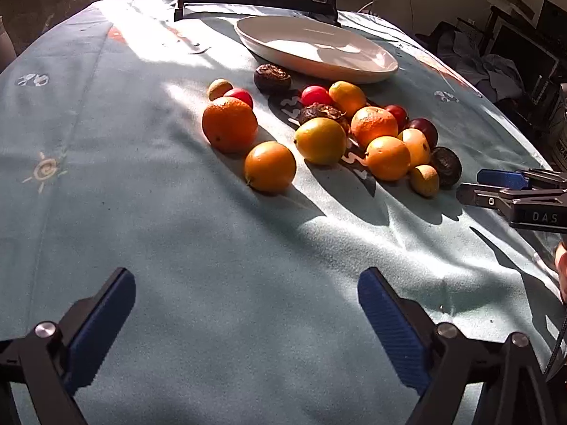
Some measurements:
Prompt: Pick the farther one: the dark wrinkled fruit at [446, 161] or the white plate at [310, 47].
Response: The white plate.

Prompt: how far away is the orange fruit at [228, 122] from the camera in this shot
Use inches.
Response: About 8.3 inches.

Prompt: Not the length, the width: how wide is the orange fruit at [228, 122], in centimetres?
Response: About 4.3 centimetres.

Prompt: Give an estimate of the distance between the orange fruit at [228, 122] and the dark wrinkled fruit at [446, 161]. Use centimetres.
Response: About 20.9 centimetres.

